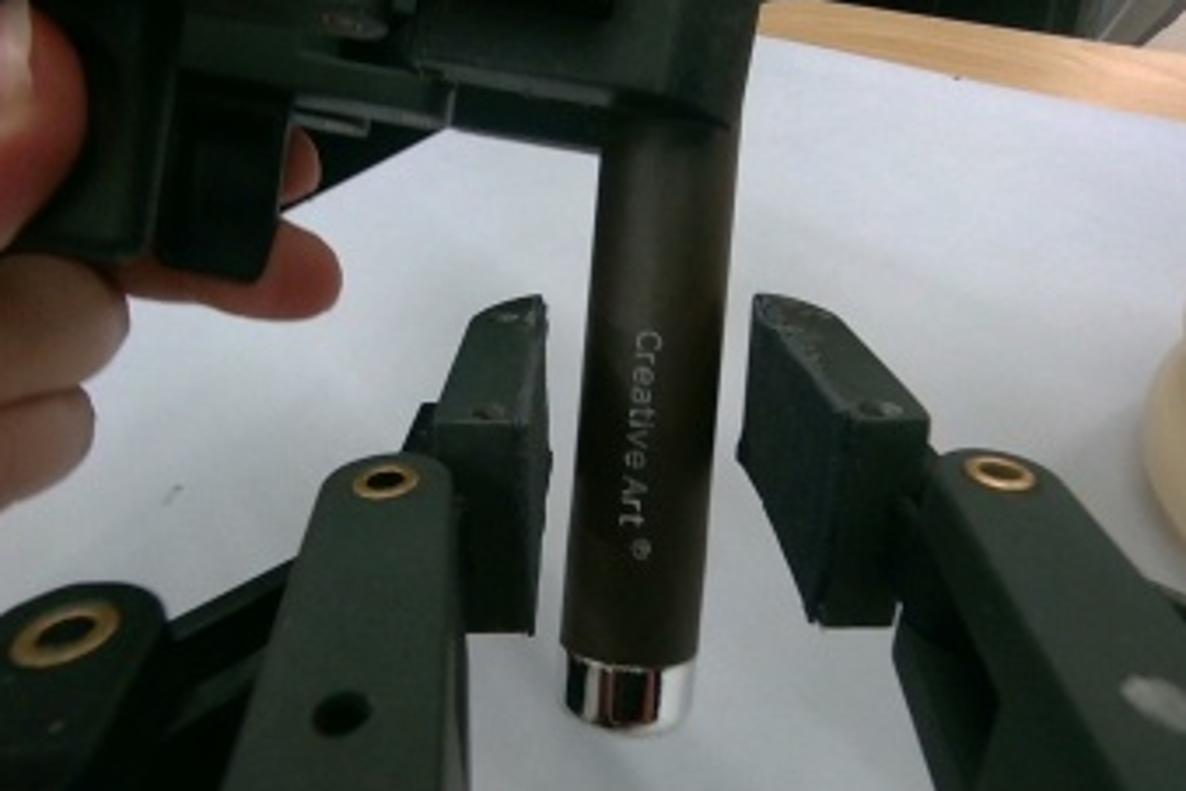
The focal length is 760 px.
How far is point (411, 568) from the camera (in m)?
0.061
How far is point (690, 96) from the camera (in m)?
0.088
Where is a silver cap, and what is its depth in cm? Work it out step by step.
Location: (624, 687)
Endpoints: (569, 691), (688, 698)
Apparent size = √((688 - 569)² + (698 - 691)²) = 119 px
Real size ≈ 1.5 cm
Depth = focal length · real size / apparent size = 760 · 1.5 / 119 = 9.6 cm
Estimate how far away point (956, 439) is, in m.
0.207
